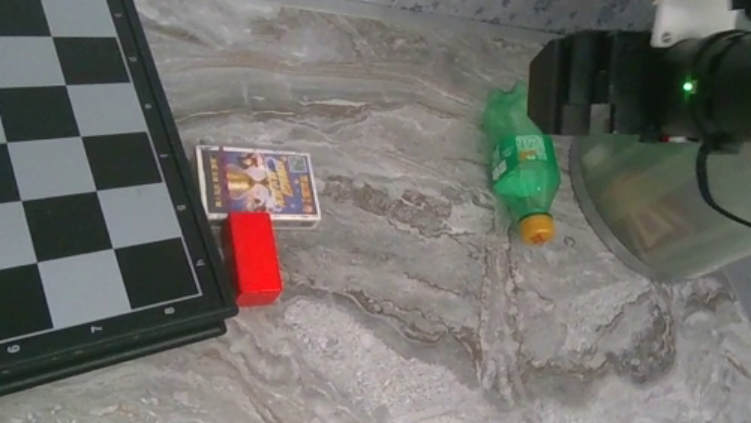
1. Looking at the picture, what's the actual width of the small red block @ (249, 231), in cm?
3.1 cm
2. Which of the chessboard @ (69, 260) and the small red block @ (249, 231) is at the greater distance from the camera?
The small red block
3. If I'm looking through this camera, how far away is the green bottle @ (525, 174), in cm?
53.1 cm
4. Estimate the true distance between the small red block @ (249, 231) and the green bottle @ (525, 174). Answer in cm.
25.7 cm
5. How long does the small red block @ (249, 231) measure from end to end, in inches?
2.5 in
